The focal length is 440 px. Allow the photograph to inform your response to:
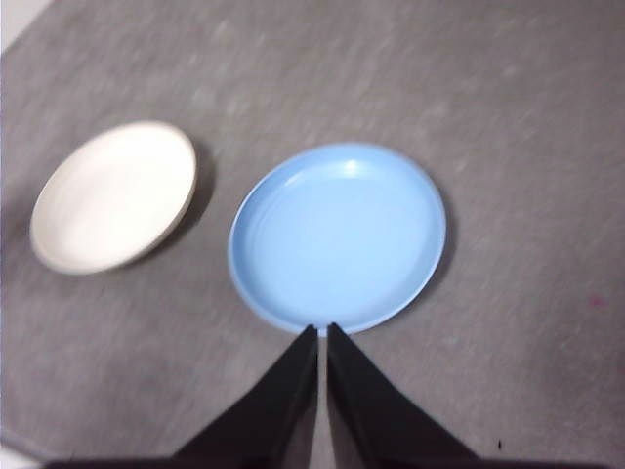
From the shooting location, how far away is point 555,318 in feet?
1.117

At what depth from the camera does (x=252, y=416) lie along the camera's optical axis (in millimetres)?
77

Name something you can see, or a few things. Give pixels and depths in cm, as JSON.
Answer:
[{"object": "blue plate", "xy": [339, 237], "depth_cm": 41.6}]

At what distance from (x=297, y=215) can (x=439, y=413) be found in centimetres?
21.8

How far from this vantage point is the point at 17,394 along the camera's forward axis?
41.9 cm

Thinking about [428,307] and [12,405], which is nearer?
[428,307]

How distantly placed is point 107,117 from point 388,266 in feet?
1.470

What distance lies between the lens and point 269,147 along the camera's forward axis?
0.502 m

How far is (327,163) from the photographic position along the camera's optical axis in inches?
17.93

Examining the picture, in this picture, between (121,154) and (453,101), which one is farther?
(121,154)

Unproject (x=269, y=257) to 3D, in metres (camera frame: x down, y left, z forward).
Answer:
(0.023, 0.049, 0.421)

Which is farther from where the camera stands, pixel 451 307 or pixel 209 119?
pixel 209 119

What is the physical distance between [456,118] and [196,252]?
30.2cm

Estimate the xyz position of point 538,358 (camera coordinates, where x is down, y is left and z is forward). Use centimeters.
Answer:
(9.3, -16.2, 32.9)

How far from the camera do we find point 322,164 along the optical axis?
1.497 ft

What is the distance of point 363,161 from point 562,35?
26.5cm

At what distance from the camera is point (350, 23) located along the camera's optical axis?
1.893 ft

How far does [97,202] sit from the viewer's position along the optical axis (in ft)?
1.698
